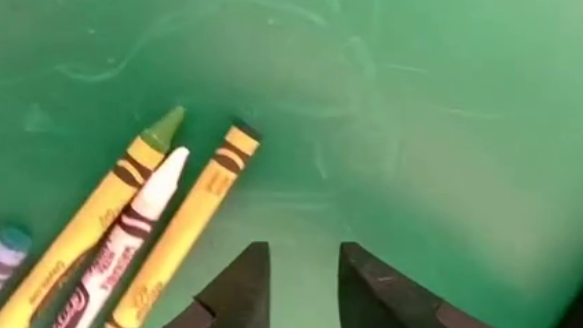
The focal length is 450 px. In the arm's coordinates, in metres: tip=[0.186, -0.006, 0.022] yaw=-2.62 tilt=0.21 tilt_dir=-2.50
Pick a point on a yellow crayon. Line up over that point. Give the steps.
Yellow crayon: at (234, 152)
Where the gripper would land: (282, 215)
Offset right in the image ≈ -0.015 m
Offset up in the image ≈ 0.022 m
Image right, in the arm's axes = (cos(yaw), sin(yaw)) = (cos(-2.62), sin(-2.62)) = (-0.867, -0.498)
Image up, in the arm's axes = (-sin(yaw), cos(yaw)) = (0.498, -0.867)
Move = offset right · image right + offset up · image up = -0.015 · (-0.867, -0.498) + 0.022 · (0.498, -0.867) = (0.024, -0.012) m
New position = tip + move = (0.186, -0.006) + (0.024, -0.012) = (0.210, -0.018) m
Length of the move = √(0.024² + (-0.012)²) = 0.027 m
Lined up already (within 0.02 m)? 0.027 ≥ 0.02, so no
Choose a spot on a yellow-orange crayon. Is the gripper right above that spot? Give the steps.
Yellow-orange crayon: at (82, 234)
Where the gripper would land: (282, 215)
Offset right in the image ≈ -0.057 m
Offset up in the image ≈ 0.003 m
Image right, in the arm's axes = (cos(yaw), sin(yaw)) = (cos(-2.62), sin(-2.62)) = (-0.867, -0.498)
Image up, in the arm's axes = (-sin(yaw), cos(yaw)) = (0.498, -0.867)
Move = offset right · image right + offset up · image up = -0.057 · (-0.867, -0.498) + 0.003 · (0.498, -0.867) = (0.051, 0.026) m
New position = tip + move = (0.186, -0.006) + (0.051, 0.026) = (0.237, 0.020) m
Length of the move = √(0.051² + 0.026²) = 0.057 m
Lined up (within 0.02 m)? 0.057 ≥ 0.02, so no
